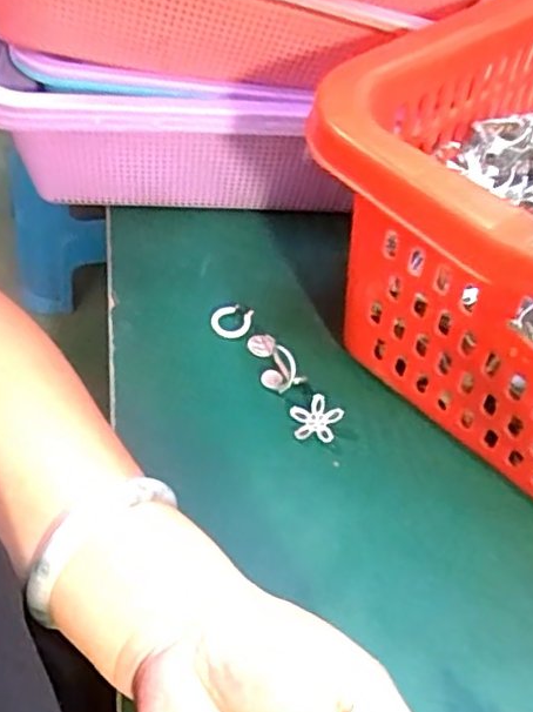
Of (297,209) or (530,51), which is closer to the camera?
(530,51)

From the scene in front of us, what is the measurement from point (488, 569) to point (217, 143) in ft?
0.874

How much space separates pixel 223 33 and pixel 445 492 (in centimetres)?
26.5

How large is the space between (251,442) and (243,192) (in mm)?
179

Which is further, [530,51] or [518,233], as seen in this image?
[530,51]

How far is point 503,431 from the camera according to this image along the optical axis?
333 millimetres

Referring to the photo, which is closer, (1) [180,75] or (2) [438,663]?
(2) [438,663]

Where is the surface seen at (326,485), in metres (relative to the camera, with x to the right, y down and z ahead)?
(0.029, 0.064, 0.350)

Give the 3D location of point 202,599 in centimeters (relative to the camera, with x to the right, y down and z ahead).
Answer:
(-2.2, 8.2, 23.3)

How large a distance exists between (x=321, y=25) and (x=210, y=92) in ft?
0.223

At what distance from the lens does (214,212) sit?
478mm

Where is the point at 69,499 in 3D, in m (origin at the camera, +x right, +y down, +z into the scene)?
(-0.072, 0.053, 0.252)

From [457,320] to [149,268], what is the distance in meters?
0.195

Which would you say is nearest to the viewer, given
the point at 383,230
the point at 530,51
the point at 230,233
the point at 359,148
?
the point at 359,148

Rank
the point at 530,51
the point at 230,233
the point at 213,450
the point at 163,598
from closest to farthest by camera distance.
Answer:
the point at 163,598 < the point at 213,450 < the point at 530,51 < the point at 230,233

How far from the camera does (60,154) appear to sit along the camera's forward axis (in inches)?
16.26

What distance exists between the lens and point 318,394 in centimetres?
37.5

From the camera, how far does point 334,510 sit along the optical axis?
342mm

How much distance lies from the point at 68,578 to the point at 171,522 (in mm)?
42

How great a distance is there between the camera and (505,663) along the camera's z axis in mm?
300

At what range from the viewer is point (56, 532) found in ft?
0.789

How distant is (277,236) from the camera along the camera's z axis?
1.587 feet

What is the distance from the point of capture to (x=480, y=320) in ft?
0.997
